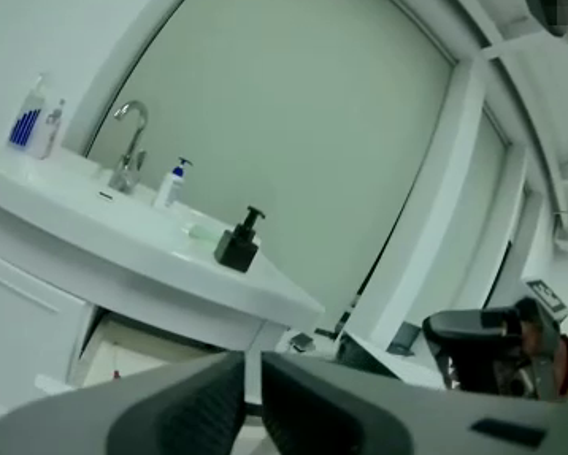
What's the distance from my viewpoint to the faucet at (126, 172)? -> 0.602 m
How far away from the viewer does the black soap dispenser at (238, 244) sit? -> 0.477 m
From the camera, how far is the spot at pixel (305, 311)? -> 0.375 m
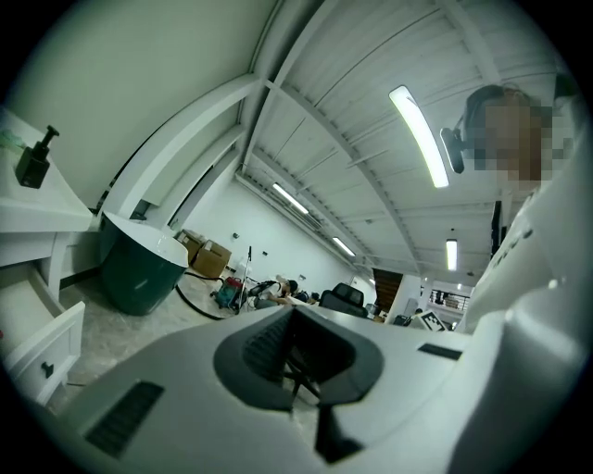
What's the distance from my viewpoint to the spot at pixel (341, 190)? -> 2.716 m
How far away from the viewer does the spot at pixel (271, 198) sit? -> 4.131 m
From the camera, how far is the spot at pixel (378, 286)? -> 4.719 m
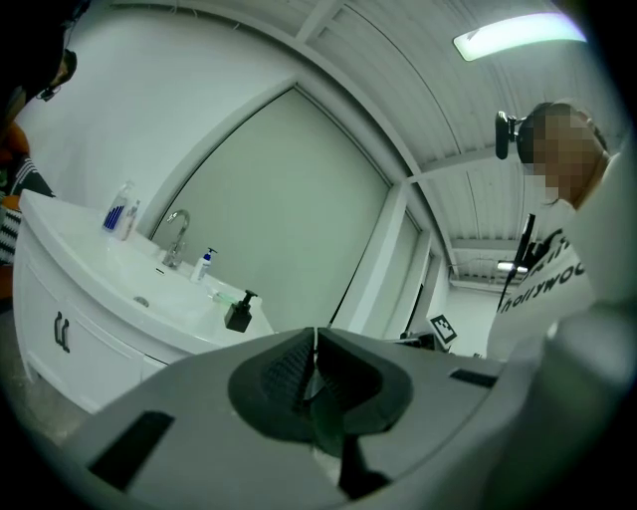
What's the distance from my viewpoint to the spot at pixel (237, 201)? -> 0.874 m
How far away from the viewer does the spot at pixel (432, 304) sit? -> 2.295 m
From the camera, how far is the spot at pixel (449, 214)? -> 1.892 m
